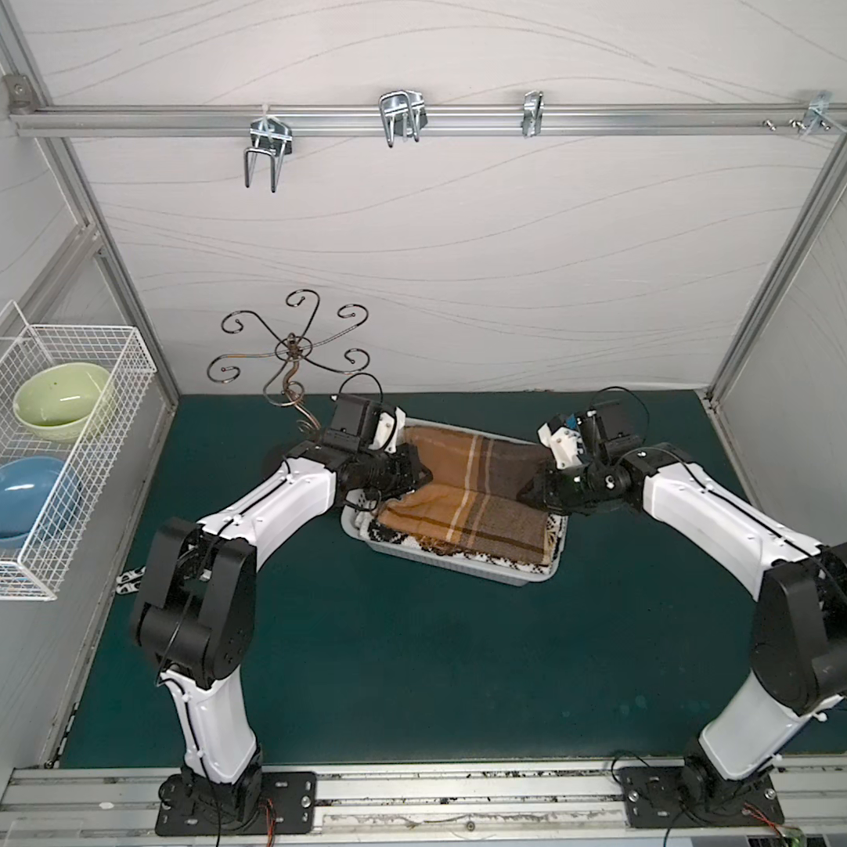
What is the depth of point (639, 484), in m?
0.647
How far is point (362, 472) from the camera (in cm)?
72.6
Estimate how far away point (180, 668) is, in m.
0.508
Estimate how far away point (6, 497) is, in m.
0.664
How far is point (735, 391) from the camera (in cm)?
122.5
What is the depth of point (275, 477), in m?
0.627
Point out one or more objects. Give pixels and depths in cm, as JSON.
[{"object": "green ceramic bowl", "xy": [53, 401], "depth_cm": 74.9}, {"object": "blue ceramic bowl", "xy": [23, 501], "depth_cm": 67.7}, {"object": "double metal hook", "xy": [271, 135], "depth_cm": 79.1}, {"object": "right metal hook", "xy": [822, 116], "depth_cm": 77.4}, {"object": "small metal hook", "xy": [531, 123], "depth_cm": 78.8}, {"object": "aluminium base rail", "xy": [583, 805], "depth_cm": 76.4}]
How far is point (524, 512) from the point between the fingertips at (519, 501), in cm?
4.6
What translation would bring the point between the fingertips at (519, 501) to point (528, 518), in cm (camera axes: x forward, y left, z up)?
-5.7, -0.4, -2.0
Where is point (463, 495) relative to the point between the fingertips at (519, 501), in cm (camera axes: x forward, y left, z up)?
-2.5, 8.9, 1.2
